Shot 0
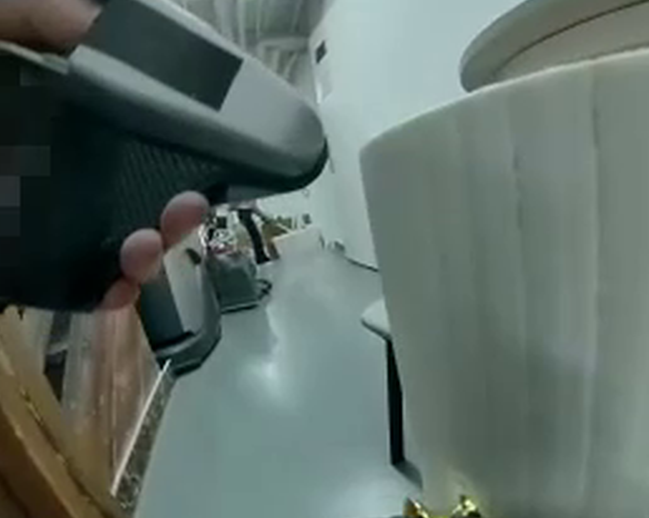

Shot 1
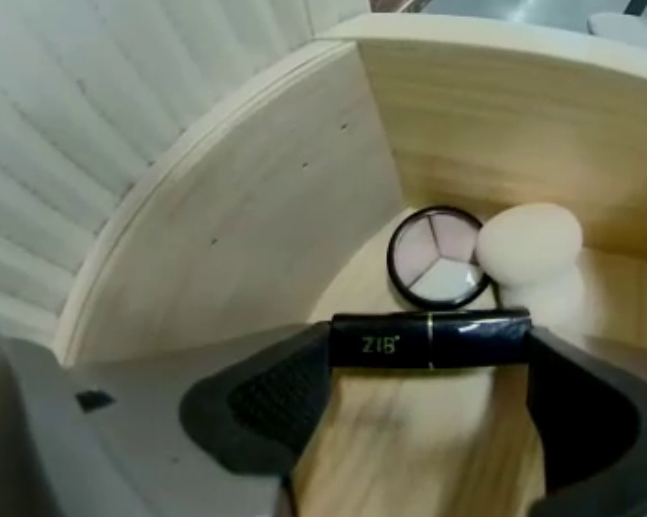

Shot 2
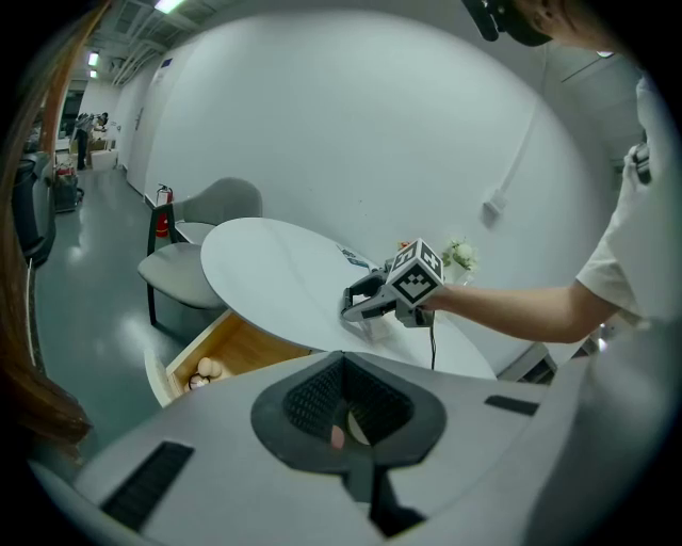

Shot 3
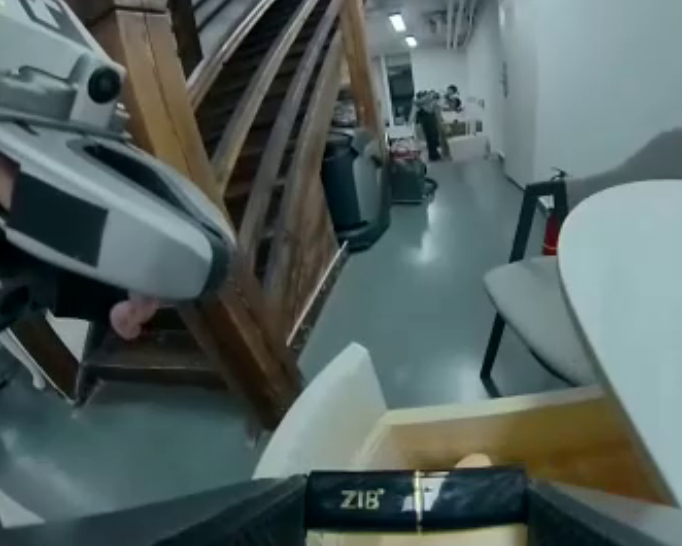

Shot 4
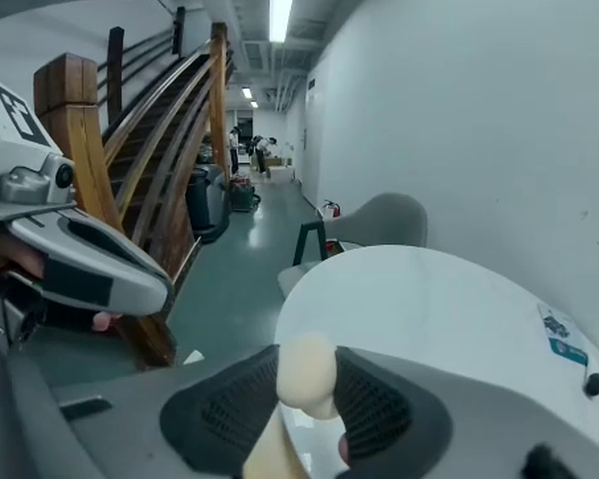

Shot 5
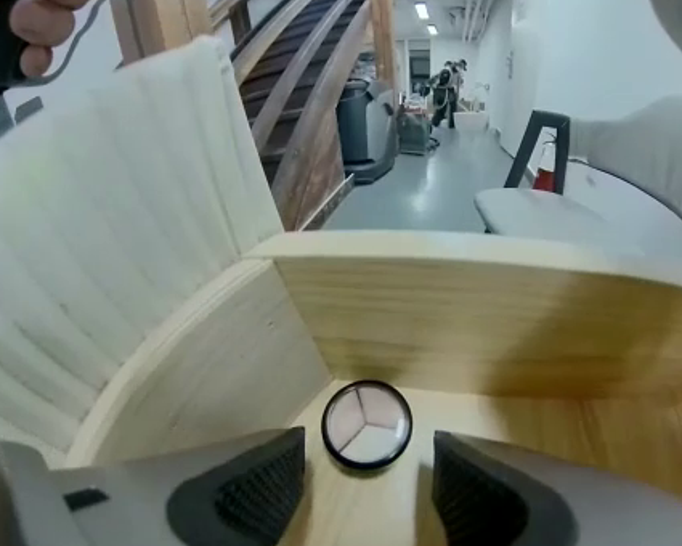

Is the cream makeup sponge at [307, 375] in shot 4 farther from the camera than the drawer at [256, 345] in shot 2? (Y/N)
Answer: N
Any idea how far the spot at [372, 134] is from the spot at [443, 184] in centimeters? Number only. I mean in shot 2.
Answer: 38.6
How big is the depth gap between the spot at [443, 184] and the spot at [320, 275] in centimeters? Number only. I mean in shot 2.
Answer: 15.5
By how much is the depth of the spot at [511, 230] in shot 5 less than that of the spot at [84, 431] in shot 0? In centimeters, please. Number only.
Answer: 50.3
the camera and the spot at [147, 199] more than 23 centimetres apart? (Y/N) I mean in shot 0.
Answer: N
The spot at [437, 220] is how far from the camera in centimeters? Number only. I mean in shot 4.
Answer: 67.8
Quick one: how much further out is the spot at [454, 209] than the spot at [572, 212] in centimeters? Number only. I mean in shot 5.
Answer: 99.4
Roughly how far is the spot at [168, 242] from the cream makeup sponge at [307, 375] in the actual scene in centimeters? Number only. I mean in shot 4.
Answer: 146.5
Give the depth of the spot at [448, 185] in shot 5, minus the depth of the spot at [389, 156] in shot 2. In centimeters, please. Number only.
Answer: 109.6
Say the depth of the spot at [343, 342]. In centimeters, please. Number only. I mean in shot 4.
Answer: 23.8
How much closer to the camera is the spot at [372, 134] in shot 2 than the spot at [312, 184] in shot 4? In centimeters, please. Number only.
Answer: 229.5
